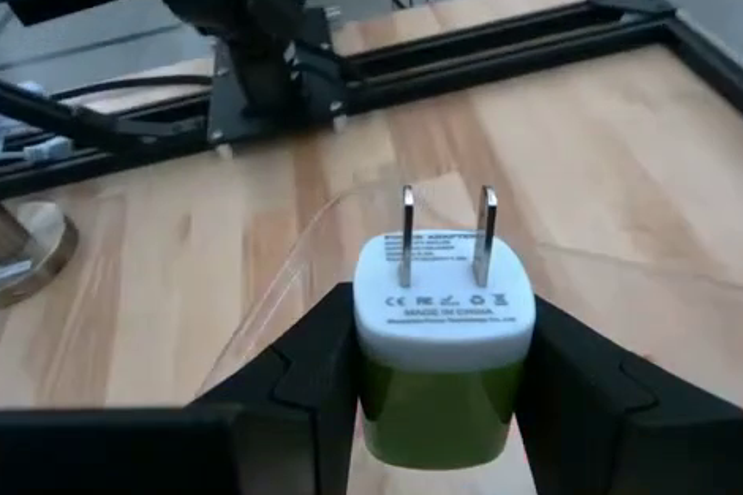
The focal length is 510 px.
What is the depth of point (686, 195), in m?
0.357
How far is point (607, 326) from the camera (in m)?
0.302
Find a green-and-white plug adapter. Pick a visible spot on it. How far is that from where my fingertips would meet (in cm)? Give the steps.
Where the fingertips would meet: pixel (433, 305), depth ~ 10.9 cm
Green-and-white plug adapter: pixel (443, 326), depth ~ 8.1 cm
Forward = object depth - fingertip depth = 8.1 - 10.9 = -2.8 cm
Right of the fingertips ~ -0.1 cm
Down from the fingertips ~ -0.1 cm
Distance = sqrt(forward**2 + right**2 + down**2) = sqrt((-2.8)**2 + (-0.1)**2 + (-0.1)**2) = 2.8 cm
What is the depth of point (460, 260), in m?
0.095
